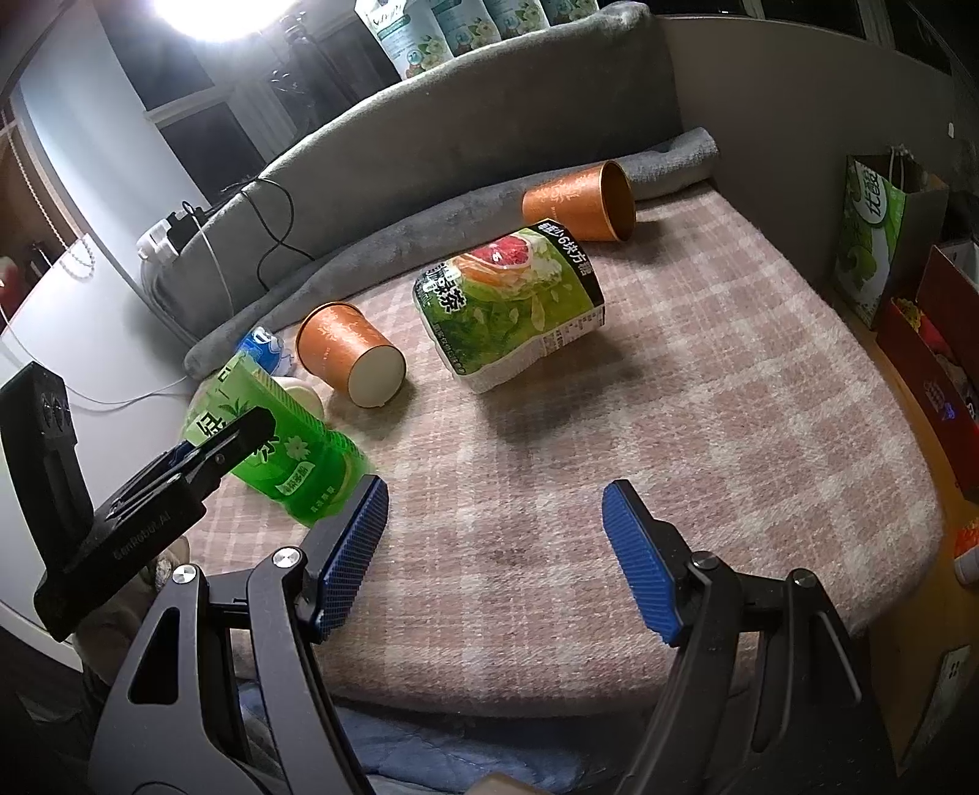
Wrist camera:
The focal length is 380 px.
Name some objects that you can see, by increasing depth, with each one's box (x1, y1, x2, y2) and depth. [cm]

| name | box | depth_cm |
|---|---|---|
| green snack cup | [184, 353, 371, 527] | 18.7 |
| green snack cup | [413, 219, 605, 393] | 19.4 |
| orange paper cup | [522, 161, 636, 242] | 25.2 |
| orange paper cup | [296, 302, 406, 408] | 26.2 |
| blue plastic packet | [236, 326, 294, 376] | 34.8 |

